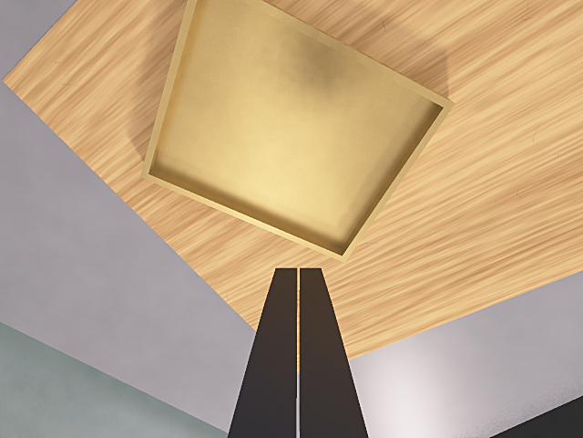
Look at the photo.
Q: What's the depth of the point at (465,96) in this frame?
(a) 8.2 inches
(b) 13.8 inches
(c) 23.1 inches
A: (a) 8.2 inches
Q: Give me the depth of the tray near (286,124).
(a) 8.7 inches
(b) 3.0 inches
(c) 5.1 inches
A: (a) 8.7 inches
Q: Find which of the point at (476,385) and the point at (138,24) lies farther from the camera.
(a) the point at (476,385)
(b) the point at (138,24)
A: (a) the point at (476,385)
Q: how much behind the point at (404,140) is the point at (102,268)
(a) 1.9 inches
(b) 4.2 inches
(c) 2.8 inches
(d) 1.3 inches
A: (c) 2.8 inches
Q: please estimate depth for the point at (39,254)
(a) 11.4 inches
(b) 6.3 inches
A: (a) 11.4 inches
